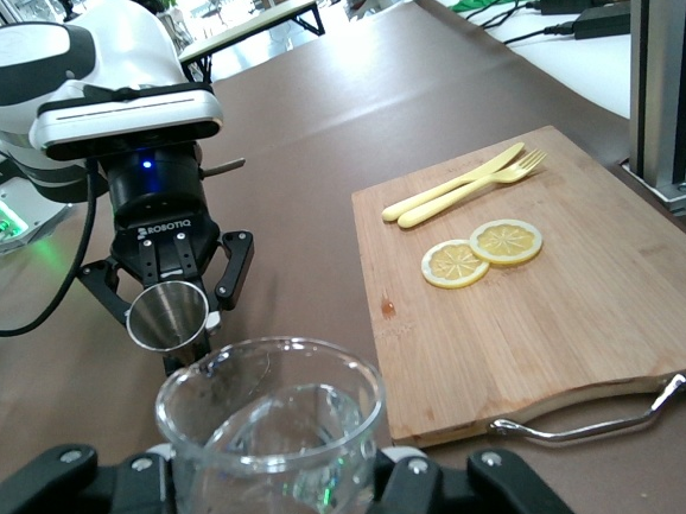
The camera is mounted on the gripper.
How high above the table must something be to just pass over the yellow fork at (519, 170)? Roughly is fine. 28 mm
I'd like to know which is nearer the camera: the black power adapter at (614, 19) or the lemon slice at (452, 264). the lemon slice
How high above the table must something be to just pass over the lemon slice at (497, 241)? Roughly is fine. 25 mm
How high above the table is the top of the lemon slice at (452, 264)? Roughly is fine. 22 mm
